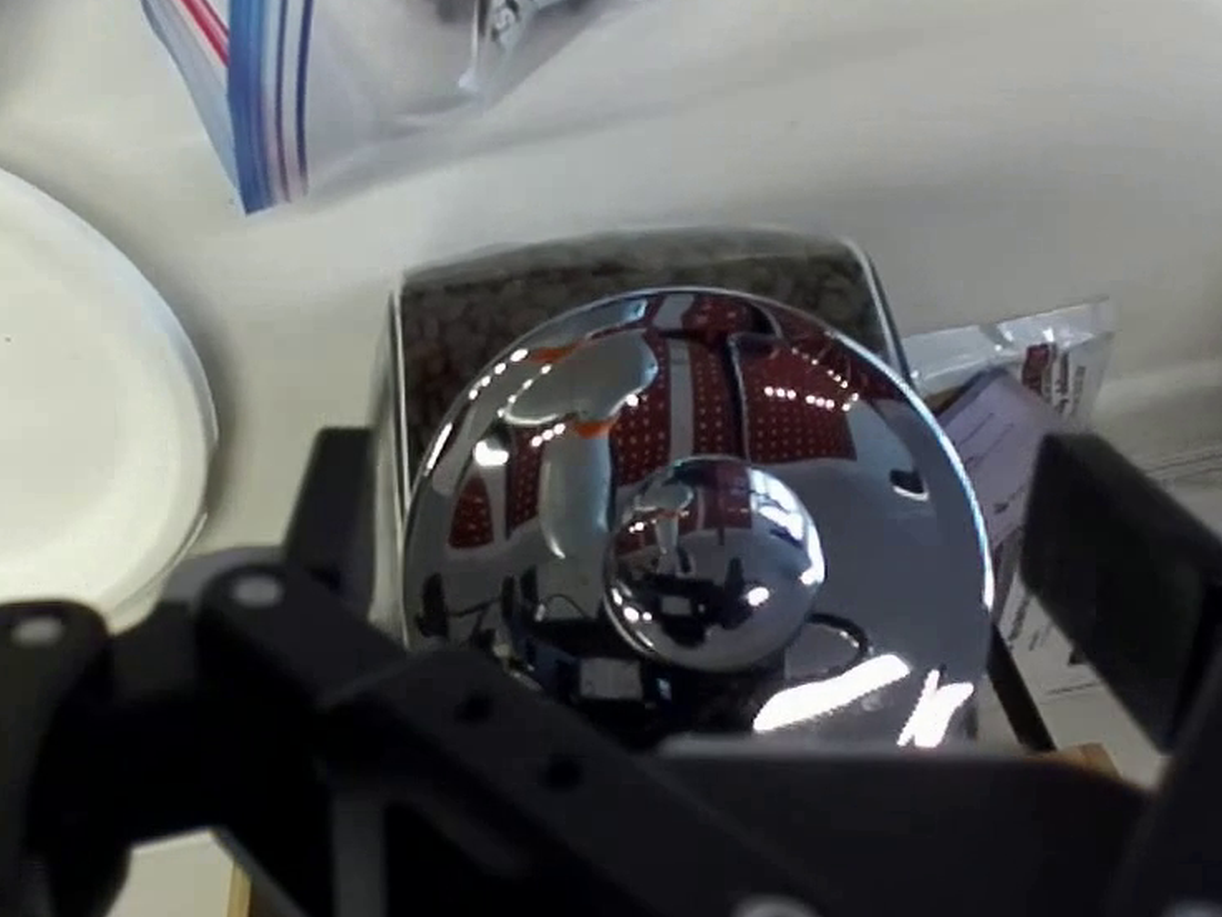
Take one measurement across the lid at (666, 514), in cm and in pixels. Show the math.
Physical size ≈ 12.5 cm
Edge pixels: (411, 511), (979, 518)
Size in pixels = √((979 - 411)² + (518 - 511)²) = 568 px
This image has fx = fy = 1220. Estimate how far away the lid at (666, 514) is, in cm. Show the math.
Depth = focal length × physical size / size in pixels = 1220 × 12.5 / 568 = 26.8 cm
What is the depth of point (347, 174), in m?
0.376
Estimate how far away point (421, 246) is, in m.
0.393
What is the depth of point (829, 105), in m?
0.369
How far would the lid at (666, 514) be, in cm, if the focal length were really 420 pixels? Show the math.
Depth = focal length × physical size / size in pixels = 420 × 12.5 / 568 = 9.2 cm
